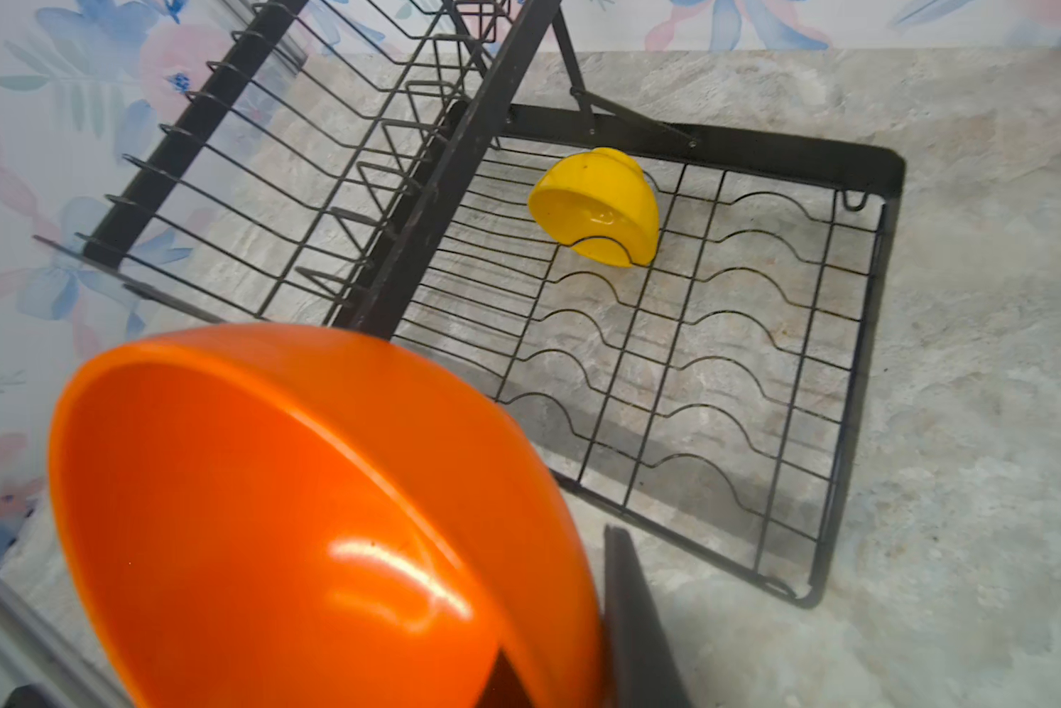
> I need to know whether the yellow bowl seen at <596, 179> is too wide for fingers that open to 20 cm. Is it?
no
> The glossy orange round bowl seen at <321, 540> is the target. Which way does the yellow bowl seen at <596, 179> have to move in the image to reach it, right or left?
left
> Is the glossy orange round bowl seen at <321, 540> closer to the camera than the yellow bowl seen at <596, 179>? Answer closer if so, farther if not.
closer
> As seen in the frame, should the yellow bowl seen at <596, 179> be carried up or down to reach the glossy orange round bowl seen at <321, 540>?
down
